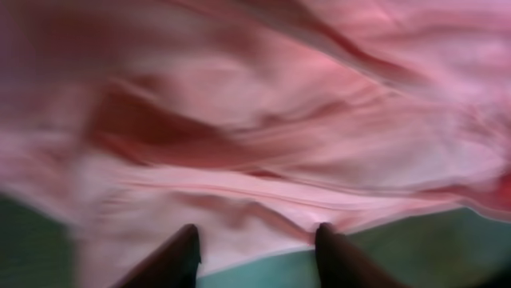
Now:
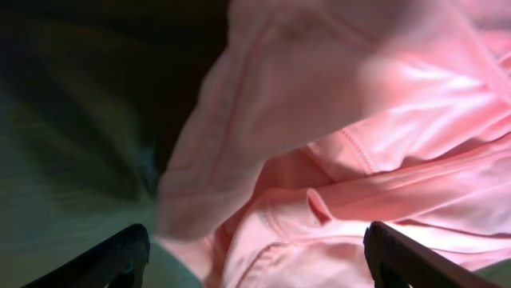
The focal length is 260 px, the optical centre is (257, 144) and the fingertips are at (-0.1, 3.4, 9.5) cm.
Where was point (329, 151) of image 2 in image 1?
[169, 103]
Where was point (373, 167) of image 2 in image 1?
[230, 123]
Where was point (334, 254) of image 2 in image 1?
[200, 203]
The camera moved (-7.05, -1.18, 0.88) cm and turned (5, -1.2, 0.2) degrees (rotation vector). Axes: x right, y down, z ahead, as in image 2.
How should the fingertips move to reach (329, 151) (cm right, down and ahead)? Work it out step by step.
Match in image 1: (169, 103)
Lens distortion: small
Without the rotation = (169, 103) rotated by (-5, 1.2, -0.2) degrees = (176, 126)
Parallax in x = 176 − 329 = -153 px
Pixels from centre = 176 − 257 = -81 px
Depth = (focal length × move right − pixels from centre × move ahead) ÷ parallax = (260 × (-7.05) − (-81) × 0.88) ÷ (-153) = (-1833 − (-71.28)) ÷ (-153) = -1761.72 ÷ (-153) = 11.5 cm
Right of the camera = (x − centre x) × depth ÷ focal length = (329 − 257) × 11.5 ÷ 260 = 3.2 cm
Down from the camera = (y − centre y) × depth ÷ focal length = (151 − 144) × 11.5 ÷ 260 = 0.3 cm
Offset = (right, down, depth) − fingertips = (3.2, 0.3, 11.5) − (-0.1, 3.4, 9.5) = (3.3, -3.1, 2.0) cm
Would the fingertips close on that exact spot? no
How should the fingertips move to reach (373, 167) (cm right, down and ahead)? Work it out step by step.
Match in image 1: (230, 123)
Lens distortion: small
Without the rotation = (230, 123) rotated by (-5, 1.2, -0.2) degrees = (236, 146)
Parallax in x = 236 − 373 = -137 px
Pixels from centre = 236 − 257 = -21 px
Depth = (focal length × move right − pixels from centre × move ahead) ÷ parallax = (260 × (-7.05) − (-21) × 0.88) ÷ (-137) = (-1833 − (-18.48)) ÷ (-137) = -1814.52 ÷ (-137) = 13.2 cm
Right of the camera = (x − centre x) × depth ÷ focal length = (373 − 257) × 13.2 ÷ 260 = 5.9 cm
Down from the camera = (y − centre y) × depth ÷ focal length = (167 − 144) × 13.2 ÷ 260 = 1.2 cm
Offset = (right, down, depth) − fingertips = (5.9, 1.2, 13.2) − (-0.1, 3.4, 9.5) = (6.0, -2.2, 3.7) cm
Would the fingertips close on that exact spot? no
